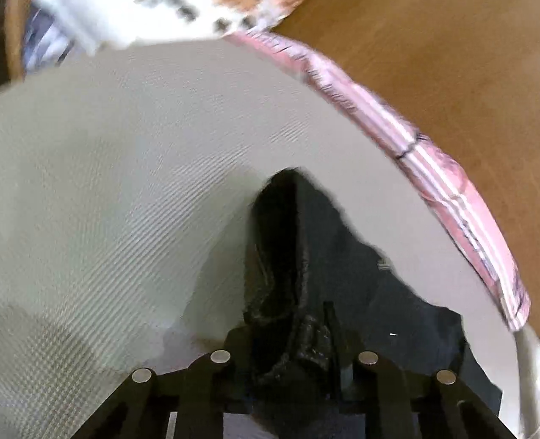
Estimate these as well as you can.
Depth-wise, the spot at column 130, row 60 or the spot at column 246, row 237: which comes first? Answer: the spot at column 246, row 237
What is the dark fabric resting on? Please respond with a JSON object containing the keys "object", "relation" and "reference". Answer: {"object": "dark fabric", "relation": "on", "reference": "grey surface"}
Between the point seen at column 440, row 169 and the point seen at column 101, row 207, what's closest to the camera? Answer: the point seen at column 101, row 207
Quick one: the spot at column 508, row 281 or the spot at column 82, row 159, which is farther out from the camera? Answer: the spot at column 508, row 281
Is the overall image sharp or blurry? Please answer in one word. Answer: Blurry
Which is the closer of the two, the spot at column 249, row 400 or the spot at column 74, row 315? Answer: the spot at column 249, row 400
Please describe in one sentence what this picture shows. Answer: A crumpled piece of black fabric lies on a grey surface with a pink and white patterned strip along its edge, while dark gripper fingers with pale round tips are visible at the bottom of the frame.
